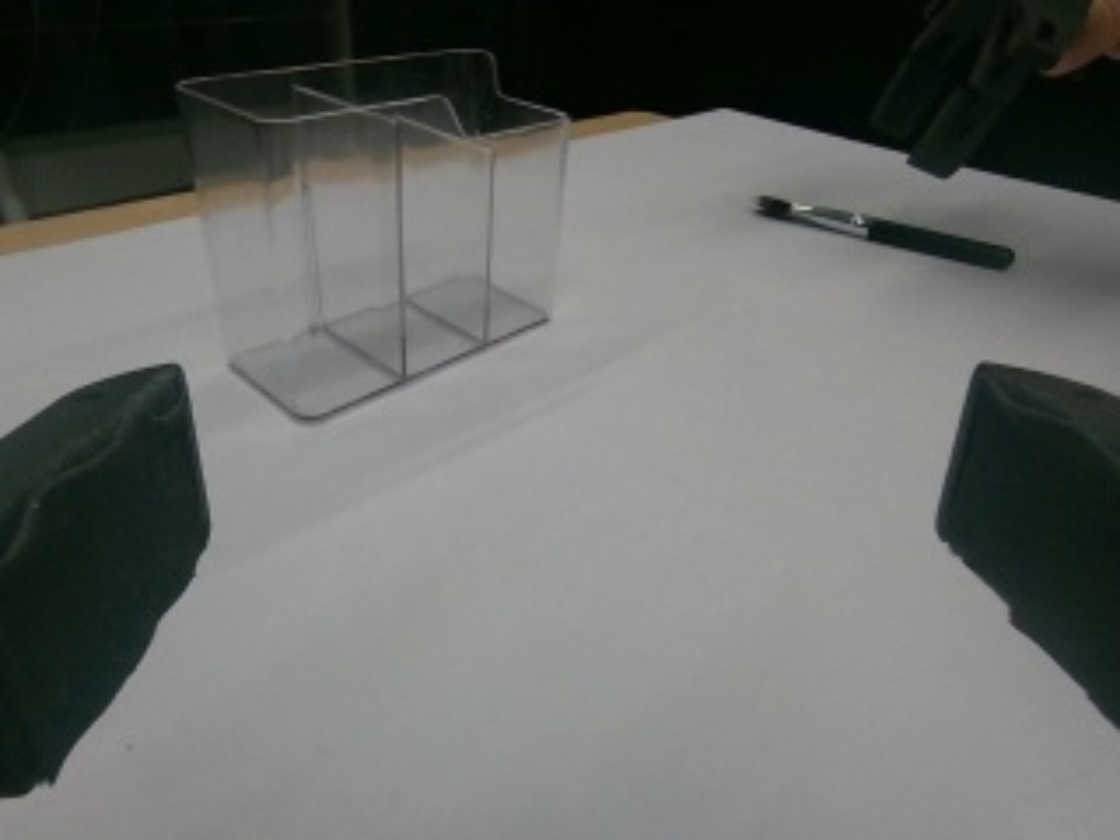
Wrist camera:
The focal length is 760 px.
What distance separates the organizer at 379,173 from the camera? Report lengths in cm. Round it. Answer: 23cm from the camera.
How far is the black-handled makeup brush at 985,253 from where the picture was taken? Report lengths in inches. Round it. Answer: That's 16in.
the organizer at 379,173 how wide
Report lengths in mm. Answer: About 132mm, judging by the image.
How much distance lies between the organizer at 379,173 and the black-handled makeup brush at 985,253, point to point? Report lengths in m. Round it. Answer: I'd say 0.35m.
